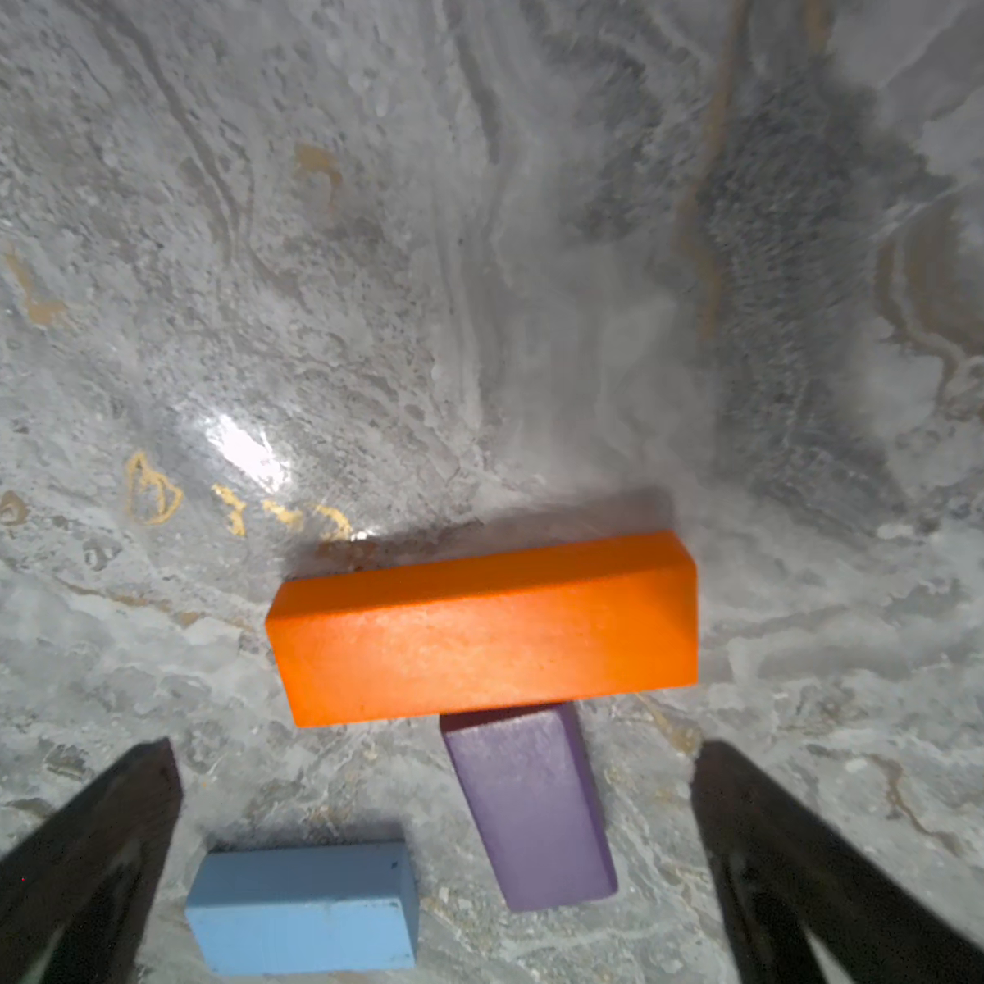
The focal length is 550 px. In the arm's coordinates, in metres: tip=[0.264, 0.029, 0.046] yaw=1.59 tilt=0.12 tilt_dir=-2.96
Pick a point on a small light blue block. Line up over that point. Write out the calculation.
Small light blue block: pixel (301, 908)
Where the gripper would land: (436, 669)
Error right in the picture: about -0.038 m
Error up in the picture: about -0.079 m
Picture right, in the arm's axes = (cos(yaw), sin(yaw)) = (cos(1.59), sin(1.59)) = (-0.019, 1.000)
Picture up, in the arm's axes = (-sin(yaw), cos(yaw)) = (-1.000, -0.019)
Move = error right * picture right + error up * picture up = -0.038 * (-0.019, 1.000) + (-0.079) * (-1.000, -0.019) = (0.080, -0.036) m
Goal = tip + move = (0.264, 0.029) + (0.080, -0.036) = (0.344, -0.007) m
Length of the move = sqrt(0.080^2 + (-0.036)^2) = 0.088 m
Lined up already (within 0.02 m)? 0.088 >= 0.02, so no
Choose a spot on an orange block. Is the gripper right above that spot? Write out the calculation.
Orange block: pixel (480, 626)
Where the gripper would land: (436, 669)
Error right in the picture: about 0.009 m
Error up in the picture: about 0.011 m
Picture right, in the arm's axes = (cos(yaw), sin(yaw)) = (cos(1.59), sin(1.59)) = (-0.019, 1.000)
Picture up, in the arm's axes = (-sin(yaw), cos(yaw)) = (-1.000, -0.019)
Move = error right * picture right + error up * picture up = 0.009 * (-0.019, 1.000) + 0.011 * (-1.000, -0.019) = (-0.011, 0.009) m
Goal = tip + move = (0.264, 0.029) + (-0.011, 0.009) = (0.253, 0.038) m
Length of the move = sqrt((-0.011)^2 + 0.009^2) = 0.014 m
Lined up (within 0.02 m)? 0.014 < 0.02, so yes
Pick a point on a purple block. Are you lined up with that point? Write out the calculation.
Purple block: pixel (527, 809)
Where the gripper would land: (436, 669)
Error right in the picture: about 0.022 m
Error up in the picture: about -0.038 m
Picture right, in the arm's axes = (cos(yaw), sin(yaw)) = (cos(1.59), sin(1.59)) = (-0.019, 1.000)
Picture up, in the arm's axes = (-sin(yaw), cos(yaw)) = (-1.000, -0.019)
Move = error right * picture right + error up * picture up = 0.022 * (-0.019, 1.000) + (-0.038) * (-1.000, -0.019) = (0.038, 0.023) m
Goal = tip + move = (0.264, 0.029) + (0.038, 0.023) = (0.302, 0.052) m
Length of the move = sqrt(0.038^2 + 0.023^2) = 0.044 m
Lined up (within 0.02 m)? 0.044 >= 0.02, so no
